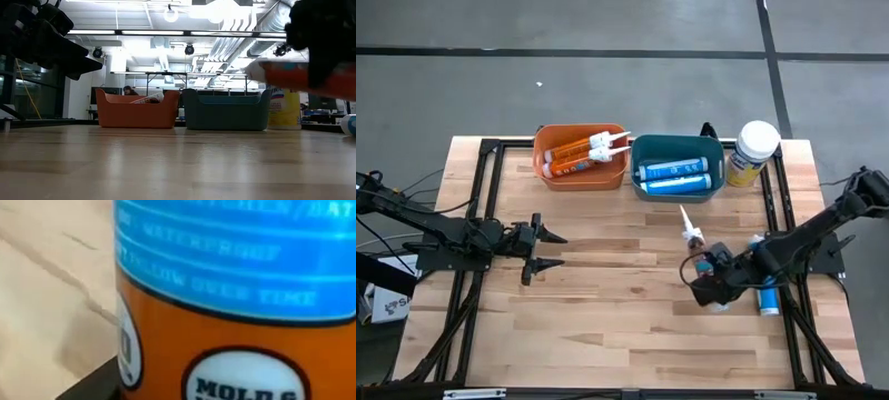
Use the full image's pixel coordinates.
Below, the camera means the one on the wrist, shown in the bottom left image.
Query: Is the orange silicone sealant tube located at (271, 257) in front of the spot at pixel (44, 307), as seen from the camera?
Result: yes
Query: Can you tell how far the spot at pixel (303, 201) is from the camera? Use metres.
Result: 0.046 m or so.
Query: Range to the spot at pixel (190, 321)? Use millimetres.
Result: Roughly 55 mm.
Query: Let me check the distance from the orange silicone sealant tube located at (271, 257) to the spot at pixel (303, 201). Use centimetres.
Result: Estimated: 0.8 cm.
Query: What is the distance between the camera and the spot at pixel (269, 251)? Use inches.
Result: 1.9 in, roughly.
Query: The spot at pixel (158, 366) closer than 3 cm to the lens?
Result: no
